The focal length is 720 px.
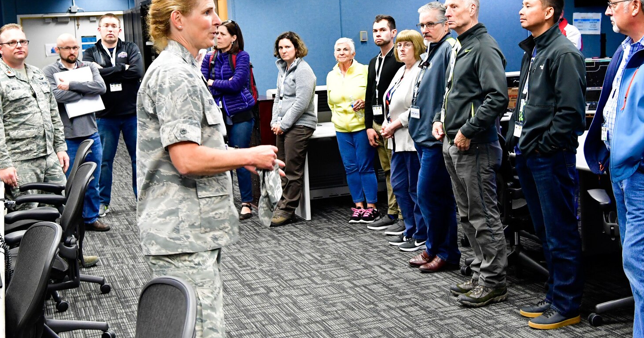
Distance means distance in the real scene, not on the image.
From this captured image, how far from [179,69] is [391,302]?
2.15m

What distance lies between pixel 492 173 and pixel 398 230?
5.74 ft

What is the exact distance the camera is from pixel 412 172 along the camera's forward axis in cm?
446

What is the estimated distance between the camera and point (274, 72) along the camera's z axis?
8.06 m

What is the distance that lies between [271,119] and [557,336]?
3335 mm

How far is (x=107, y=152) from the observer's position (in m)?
5.84

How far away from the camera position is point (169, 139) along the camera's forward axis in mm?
1913

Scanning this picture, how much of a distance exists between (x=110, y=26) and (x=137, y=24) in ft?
18.7

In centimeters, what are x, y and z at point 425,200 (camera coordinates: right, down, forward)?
(59, 18, 410)

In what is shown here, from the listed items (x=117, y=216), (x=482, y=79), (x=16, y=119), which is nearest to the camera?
(x=482, y=79)

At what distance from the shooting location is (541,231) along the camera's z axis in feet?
11.0

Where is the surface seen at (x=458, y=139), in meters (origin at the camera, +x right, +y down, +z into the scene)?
(0.66, -0.14, 3.42)

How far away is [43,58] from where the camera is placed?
14189 mm

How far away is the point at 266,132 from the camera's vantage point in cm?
594

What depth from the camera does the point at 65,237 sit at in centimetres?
330

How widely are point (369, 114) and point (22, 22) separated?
1106cm

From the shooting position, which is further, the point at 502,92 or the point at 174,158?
the point at 502,92

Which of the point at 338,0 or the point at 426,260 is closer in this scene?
the point at 426,260

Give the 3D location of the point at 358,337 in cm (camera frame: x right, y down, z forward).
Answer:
(17, 77, 329)

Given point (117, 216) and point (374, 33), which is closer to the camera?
point (374, 33)

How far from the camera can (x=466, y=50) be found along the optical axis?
11.4ft

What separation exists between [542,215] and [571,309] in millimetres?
443

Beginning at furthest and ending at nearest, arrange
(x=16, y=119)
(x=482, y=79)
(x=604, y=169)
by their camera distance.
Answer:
(x=16, y=119) → (x=482, y=79) → (x=604, y=169)
